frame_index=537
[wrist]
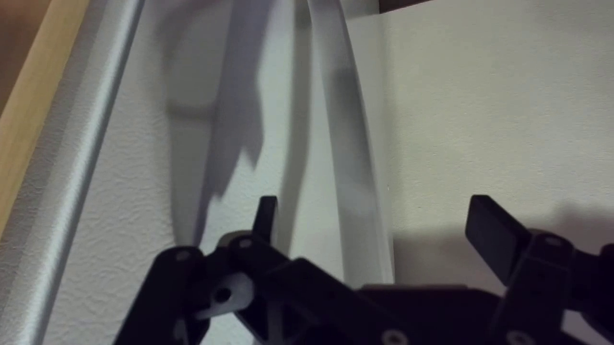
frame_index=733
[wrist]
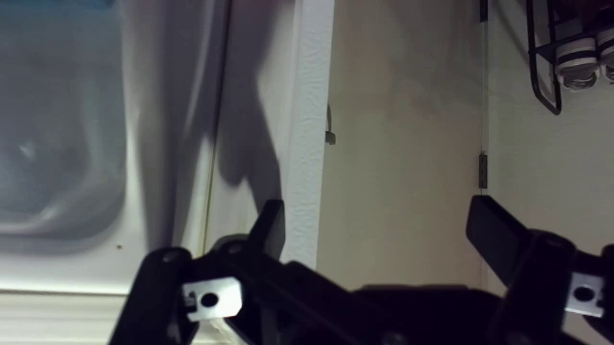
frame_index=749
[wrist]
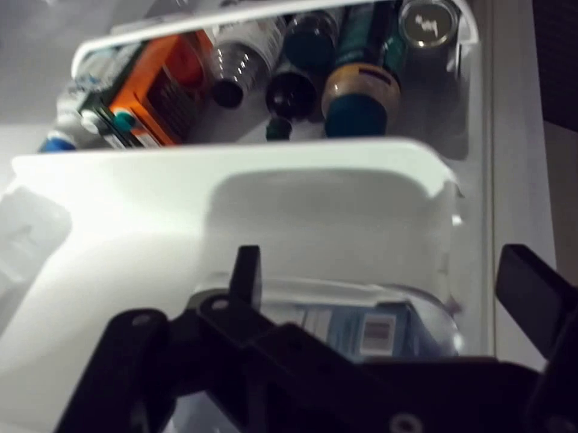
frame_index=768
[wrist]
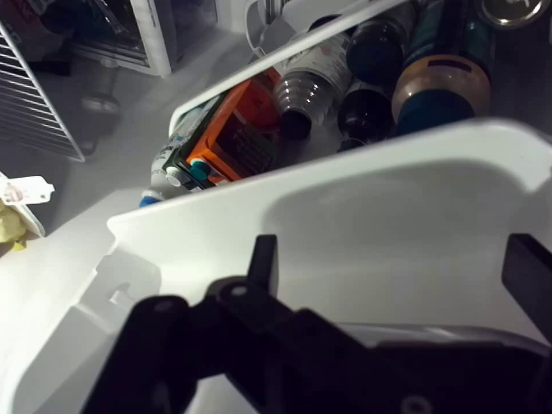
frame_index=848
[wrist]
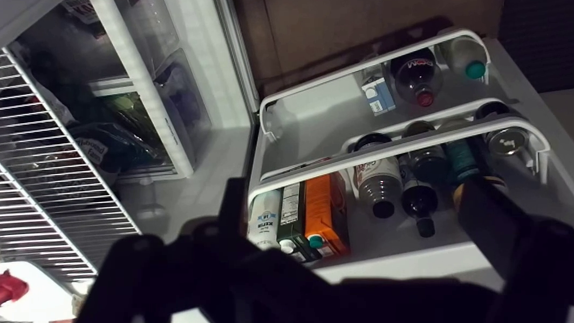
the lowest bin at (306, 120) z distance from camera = 49.3 inches
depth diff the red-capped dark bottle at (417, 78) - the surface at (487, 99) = 5.6 inches
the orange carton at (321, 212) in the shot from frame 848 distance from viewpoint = 31.0 inches
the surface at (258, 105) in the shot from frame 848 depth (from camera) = 53.3 inches
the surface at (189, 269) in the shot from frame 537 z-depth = 4.0 inches
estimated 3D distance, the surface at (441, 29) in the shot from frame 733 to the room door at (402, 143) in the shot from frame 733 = 18.4 inches
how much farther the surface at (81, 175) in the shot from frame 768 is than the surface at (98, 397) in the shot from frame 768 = 30.0 inches
